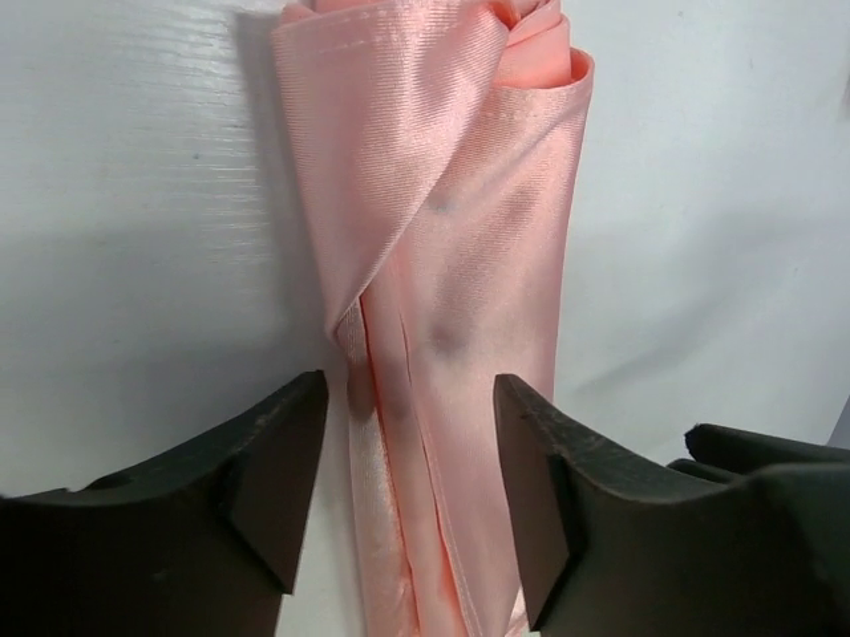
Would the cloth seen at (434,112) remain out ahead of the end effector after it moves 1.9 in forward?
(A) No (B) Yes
A
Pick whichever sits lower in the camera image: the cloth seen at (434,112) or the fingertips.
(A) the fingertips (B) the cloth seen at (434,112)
A
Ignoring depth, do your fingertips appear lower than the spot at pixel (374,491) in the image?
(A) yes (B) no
B
